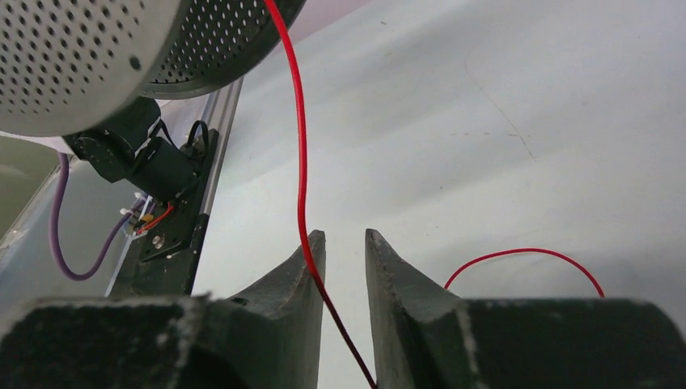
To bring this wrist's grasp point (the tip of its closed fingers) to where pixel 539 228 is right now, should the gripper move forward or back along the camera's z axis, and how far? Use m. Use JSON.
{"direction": "forward", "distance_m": 0.059}

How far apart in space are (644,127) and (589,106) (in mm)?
37

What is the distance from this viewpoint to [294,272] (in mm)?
95

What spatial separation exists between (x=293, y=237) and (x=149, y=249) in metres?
0.19

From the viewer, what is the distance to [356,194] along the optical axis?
0.976ft

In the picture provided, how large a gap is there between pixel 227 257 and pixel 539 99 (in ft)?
0.98

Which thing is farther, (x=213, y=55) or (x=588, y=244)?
(x=588, y=244)

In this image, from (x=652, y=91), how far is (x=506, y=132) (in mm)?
89

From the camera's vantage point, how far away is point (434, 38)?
1.249ft

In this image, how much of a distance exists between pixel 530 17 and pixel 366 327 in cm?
31.7

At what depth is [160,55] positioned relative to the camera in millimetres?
90

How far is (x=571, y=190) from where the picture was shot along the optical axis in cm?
21.2

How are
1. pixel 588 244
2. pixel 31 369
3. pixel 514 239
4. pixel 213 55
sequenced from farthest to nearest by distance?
pixel 514 239 → pixel 588 244 → pixel 213 55 → pixel 31 369

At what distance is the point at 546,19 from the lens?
1.033 feet

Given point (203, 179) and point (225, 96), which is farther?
point (225, 96)

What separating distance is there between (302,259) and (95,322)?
7.6 centimetres

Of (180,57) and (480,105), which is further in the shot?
(480,105)

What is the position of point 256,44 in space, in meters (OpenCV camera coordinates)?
(-0.037, -0.063, 0.145)

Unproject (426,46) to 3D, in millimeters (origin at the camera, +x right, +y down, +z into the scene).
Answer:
(88, -163, 379)

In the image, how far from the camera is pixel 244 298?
0.07 m

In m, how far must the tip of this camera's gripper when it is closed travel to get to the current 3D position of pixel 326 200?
0.16

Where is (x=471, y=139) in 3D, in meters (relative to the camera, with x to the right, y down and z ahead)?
(0.099, -0.044, 0.274)

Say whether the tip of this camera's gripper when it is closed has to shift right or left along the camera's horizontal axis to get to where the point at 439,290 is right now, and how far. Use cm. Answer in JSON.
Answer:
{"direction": "right", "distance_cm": 2.3}

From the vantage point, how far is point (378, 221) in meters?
0.27

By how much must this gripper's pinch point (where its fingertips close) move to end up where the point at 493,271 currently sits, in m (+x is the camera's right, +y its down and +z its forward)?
(0.088, 0.028, 0.057)

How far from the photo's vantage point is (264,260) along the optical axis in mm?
303

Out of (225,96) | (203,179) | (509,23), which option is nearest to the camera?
(509,23)
